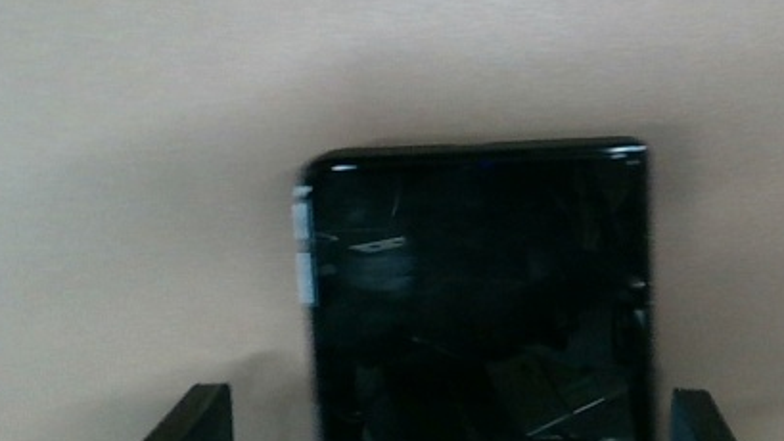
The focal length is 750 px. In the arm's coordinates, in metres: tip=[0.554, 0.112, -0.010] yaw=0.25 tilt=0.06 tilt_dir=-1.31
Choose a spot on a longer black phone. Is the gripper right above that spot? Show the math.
Longer black phone: pixel (476, 355)
Where the gripper would land: (453, 404)
Offset right in the image ≈ 0.006 m
Offset up in the image ≈ 0.018 m
Image right, in the arm's axes = (cos(yaw), sin(yaw)) = (cos(0.25), sin(0.25)) = (0.969, 0.247)
Image up, in the arm's axes = (-sin(yaw), cos(yaw)) = (-0.247, 0.969)
Move = offset right × image right + offset up × image up = 0.006 × (0.969, 0.247) + 0.018 × (-0.247, 0.969) = (0.001, 0.019) m
New position = tip + move = (0.554, 0.112) + (0.001, 0.019) = (0.555, 0.131) m
Distance to move = √(0.001² + 0.019²) = 0.019 m
Lined up (within 0.02 m)? 0.019 < 0.02, so yes
